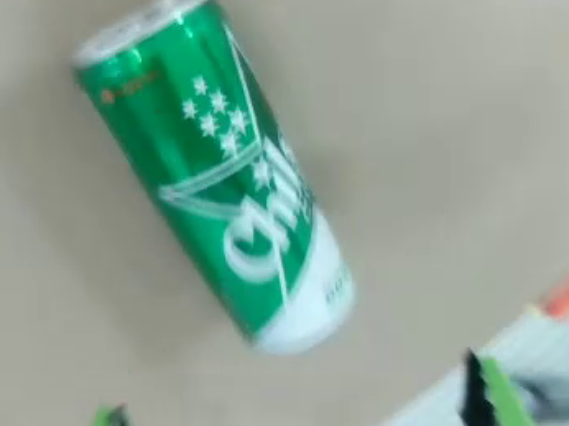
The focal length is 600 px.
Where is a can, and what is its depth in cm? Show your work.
Pixel: (214, 166)
Endpoints: (162, 214), (286, 143)
Apparent span = sqrt((286 - 162)^2 + (214 - 143)^2) = 143 px
Actual span ≈ 4.8 cm
Distance = focal length * actual span / apparent span = 600 * 4.8 / 143 = 20.1 cm
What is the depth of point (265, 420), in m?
0.301
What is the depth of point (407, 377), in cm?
32.8
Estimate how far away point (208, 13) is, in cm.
17.2
